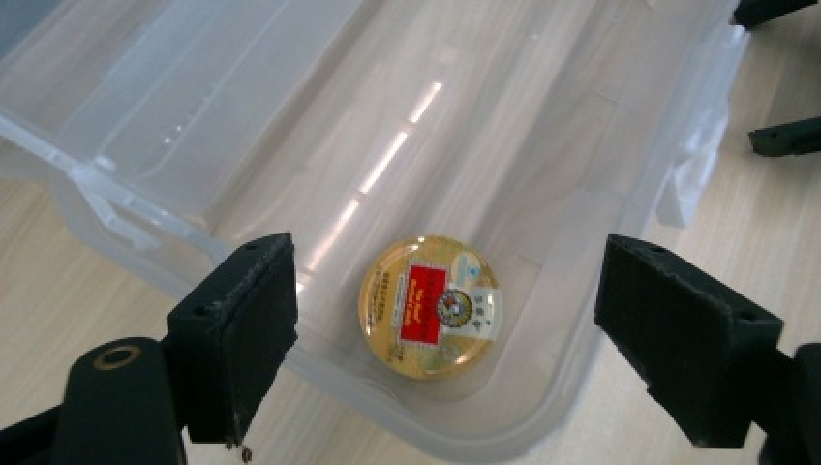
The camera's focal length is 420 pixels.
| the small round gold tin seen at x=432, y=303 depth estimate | 201 mm |
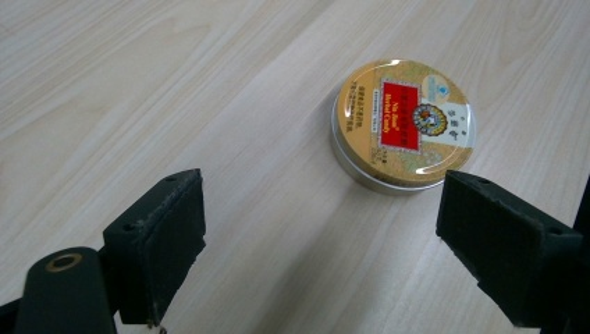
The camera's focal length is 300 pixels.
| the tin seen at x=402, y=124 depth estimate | 146 mm |
